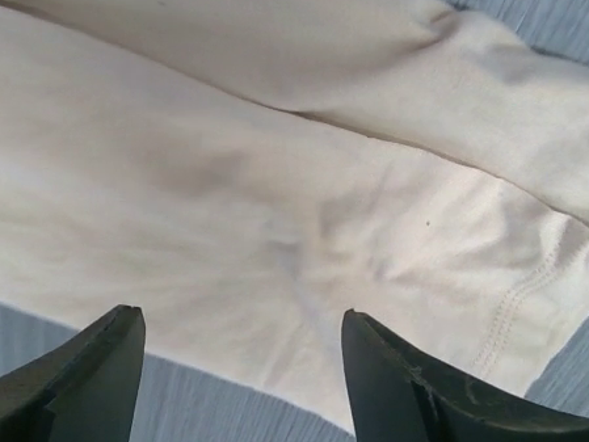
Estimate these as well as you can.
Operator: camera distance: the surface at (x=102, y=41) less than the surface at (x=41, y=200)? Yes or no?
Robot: yes
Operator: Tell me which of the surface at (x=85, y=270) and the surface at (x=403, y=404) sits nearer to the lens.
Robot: surface at (x=403, y=404)
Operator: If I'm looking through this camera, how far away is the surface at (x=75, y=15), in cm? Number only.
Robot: 19
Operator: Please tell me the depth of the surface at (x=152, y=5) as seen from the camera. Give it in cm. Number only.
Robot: 19
